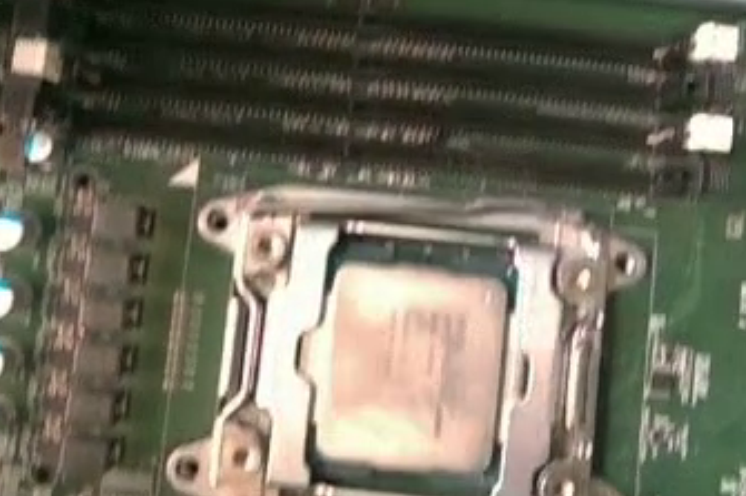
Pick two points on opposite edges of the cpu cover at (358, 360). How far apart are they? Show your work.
True size ~ 8.3 cm
Edges: (223, 350), (598, 378)
Size in pixels = sqrt((598 - 223)**2 + (378 - 350)**2) = 376 px
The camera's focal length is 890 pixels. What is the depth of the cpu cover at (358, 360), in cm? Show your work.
Depth = focal length * true size / size in pixels = 890 * 8.3 / 376 = 19.6 cm
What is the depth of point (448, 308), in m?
0.194
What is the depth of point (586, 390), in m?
0.195
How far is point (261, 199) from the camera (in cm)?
19.9
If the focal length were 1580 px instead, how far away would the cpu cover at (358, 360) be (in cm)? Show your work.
Depth = focal length * true size / size in pixels = 1580 * 8.3 / 376 = 34.9 cm
